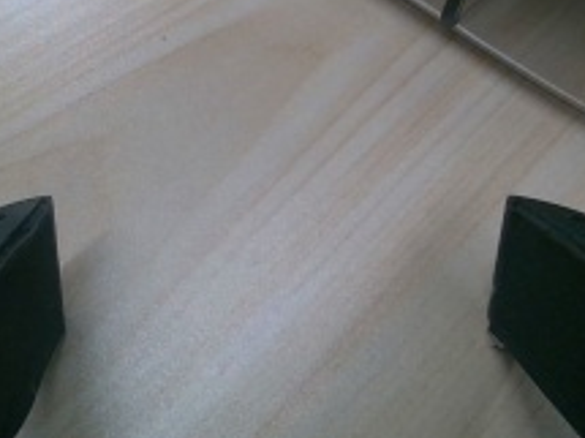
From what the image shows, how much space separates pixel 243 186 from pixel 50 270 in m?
0.047

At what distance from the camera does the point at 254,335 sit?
107 mm

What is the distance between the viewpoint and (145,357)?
10.3 cm

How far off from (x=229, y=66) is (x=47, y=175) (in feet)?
0.158

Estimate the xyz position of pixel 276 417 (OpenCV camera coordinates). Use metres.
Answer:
(-0.003, 0.033, 0.101)

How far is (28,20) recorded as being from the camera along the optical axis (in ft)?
0.441

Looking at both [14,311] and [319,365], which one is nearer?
[14,311]

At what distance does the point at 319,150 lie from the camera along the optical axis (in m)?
0.127

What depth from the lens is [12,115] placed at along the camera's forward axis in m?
0.122

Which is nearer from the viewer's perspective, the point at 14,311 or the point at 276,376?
the point at 14,311

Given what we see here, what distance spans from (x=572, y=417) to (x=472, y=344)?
3.0 cm

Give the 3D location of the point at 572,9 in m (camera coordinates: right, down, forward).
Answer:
(0.069, -0.052, 0.155)

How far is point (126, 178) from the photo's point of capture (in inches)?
4.66

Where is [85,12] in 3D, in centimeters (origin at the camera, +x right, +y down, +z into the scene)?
(-5.1, -5.1, 13.7)

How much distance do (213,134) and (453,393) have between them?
68mm

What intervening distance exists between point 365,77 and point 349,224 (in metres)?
0.038

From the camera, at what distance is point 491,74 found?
143 mm

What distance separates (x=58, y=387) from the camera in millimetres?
99

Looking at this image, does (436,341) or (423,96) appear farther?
(423,96)

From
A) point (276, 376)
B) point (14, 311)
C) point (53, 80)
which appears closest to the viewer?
point (14, 311)

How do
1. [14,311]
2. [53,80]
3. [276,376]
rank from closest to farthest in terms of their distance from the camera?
[14,311], [276,376], [53,80]

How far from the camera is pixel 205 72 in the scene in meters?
0.133

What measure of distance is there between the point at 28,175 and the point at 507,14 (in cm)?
12.0
